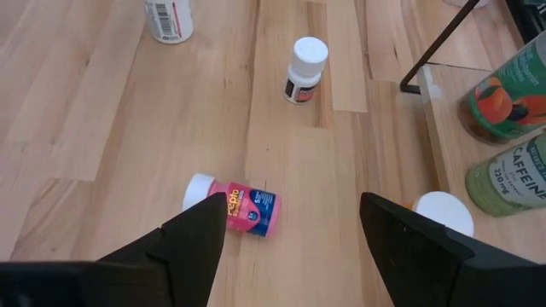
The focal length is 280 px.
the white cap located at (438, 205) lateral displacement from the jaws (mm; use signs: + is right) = 117
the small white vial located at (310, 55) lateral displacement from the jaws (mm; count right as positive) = 25
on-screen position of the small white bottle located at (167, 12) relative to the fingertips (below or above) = above
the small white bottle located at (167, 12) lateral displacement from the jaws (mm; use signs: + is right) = -119
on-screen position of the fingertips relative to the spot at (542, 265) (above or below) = above
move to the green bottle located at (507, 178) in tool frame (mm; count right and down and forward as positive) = (165, 32, 89)
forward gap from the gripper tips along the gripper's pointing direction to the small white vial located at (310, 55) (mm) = 175
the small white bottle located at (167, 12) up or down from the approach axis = up
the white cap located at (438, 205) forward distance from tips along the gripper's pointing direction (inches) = 3.4
